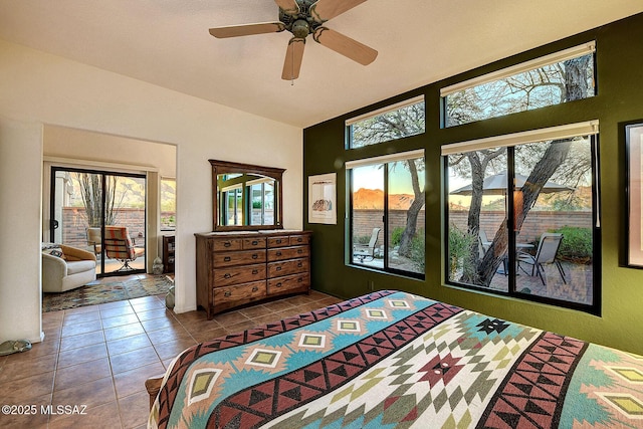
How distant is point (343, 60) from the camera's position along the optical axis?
9.04 feet

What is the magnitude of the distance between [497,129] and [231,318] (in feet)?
11.8

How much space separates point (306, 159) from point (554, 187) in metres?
3.42

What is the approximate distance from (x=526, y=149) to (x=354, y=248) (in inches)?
95.5

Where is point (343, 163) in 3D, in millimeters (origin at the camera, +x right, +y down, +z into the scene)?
(325, -771, 4215)

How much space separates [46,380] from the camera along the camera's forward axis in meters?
2.16

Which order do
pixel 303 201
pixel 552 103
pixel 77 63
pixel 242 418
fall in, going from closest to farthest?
pixel 242 418, pixel 552 103, pixel 77 63, pixel 303 201

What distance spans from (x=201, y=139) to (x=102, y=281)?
3.59 meters

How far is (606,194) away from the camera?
218 cm

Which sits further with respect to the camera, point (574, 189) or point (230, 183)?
point (230, 183)

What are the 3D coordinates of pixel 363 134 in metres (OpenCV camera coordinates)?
(0.60, -1.16, 4.06)

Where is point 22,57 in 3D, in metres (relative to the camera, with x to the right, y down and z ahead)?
(-2.82, -1.48, 2.65)

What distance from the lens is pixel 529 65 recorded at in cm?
254

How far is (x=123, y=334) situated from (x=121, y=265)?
355cm

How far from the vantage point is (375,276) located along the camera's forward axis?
12.3 ft

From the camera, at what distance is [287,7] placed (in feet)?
5.67

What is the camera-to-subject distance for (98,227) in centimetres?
554

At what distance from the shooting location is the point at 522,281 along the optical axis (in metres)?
2.66

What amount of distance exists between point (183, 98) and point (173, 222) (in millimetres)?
3559

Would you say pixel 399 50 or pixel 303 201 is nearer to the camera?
pixel 399 50

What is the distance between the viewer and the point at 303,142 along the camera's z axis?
16.2 feet

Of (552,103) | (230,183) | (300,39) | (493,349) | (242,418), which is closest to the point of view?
(242,418)

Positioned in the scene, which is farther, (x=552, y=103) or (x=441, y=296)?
(x=441, y=296)
